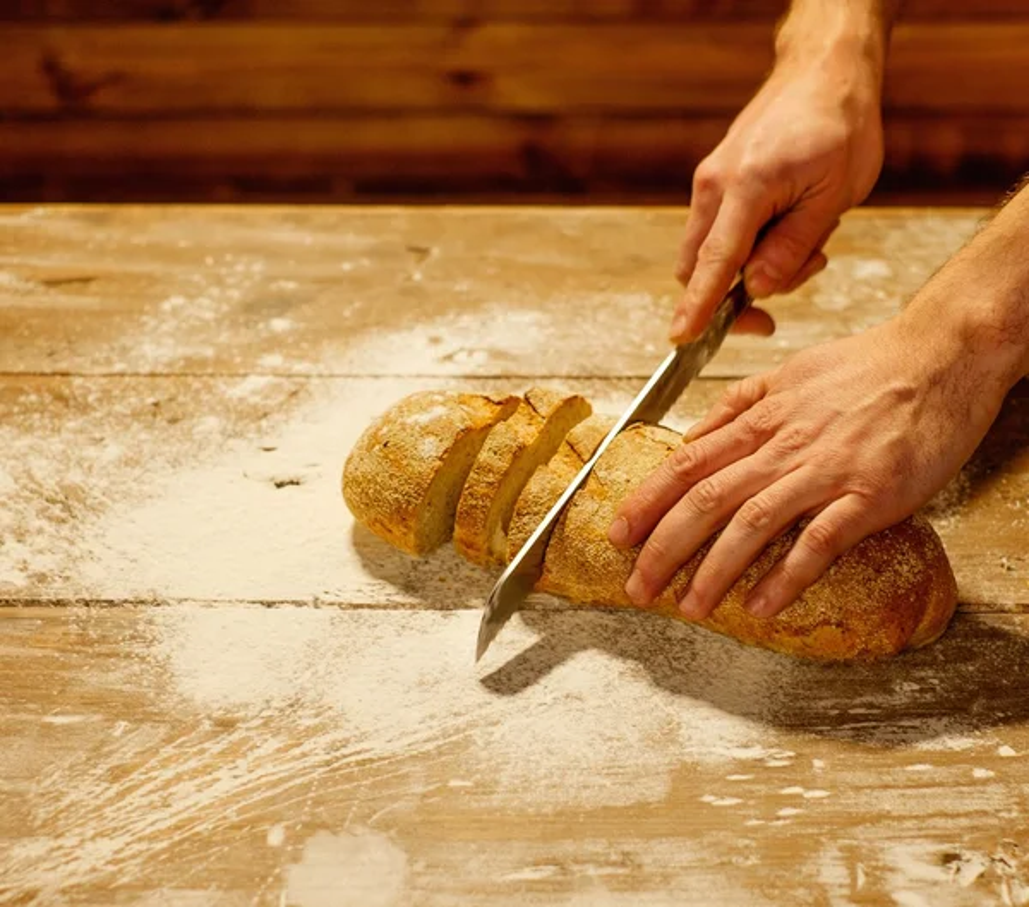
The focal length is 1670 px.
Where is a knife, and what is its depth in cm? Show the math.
Pixel: (637, 410)
Edge pixels: (475, 657), (743, 287)
Apparent size = sqrt((743 - 475)**2 + (657 - 287)**2) = 457 px
True size ~ 21.0 cm
Distance from the camera = focal length * true size / apparent size = 1670 * 21.0 / 457 = 76.7 cm
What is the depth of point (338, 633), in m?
0.70
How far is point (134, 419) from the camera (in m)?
0.83
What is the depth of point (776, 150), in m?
0.80
